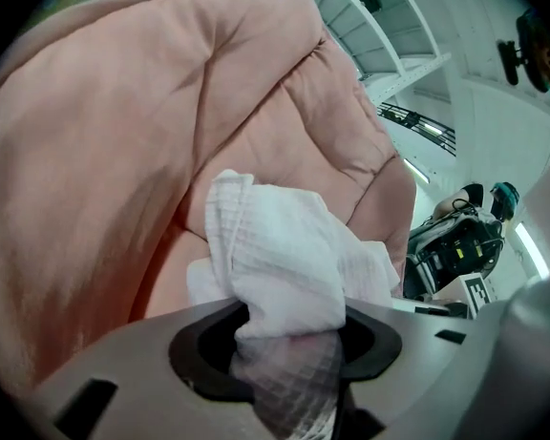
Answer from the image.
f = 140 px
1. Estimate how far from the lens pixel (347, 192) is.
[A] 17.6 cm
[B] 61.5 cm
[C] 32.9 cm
[C]
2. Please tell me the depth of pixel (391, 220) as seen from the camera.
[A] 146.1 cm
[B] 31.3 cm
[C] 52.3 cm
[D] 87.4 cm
[B]
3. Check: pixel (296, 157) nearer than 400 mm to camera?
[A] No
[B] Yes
[B]
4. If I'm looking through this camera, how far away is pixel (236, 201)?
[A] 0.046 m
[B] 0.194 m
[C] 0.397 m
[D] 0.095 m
[D]
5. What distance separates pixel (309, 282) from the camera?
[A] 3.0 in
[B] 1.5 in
[A]
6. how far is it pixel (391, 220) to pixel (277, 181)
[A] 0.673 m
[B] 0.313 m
[B]
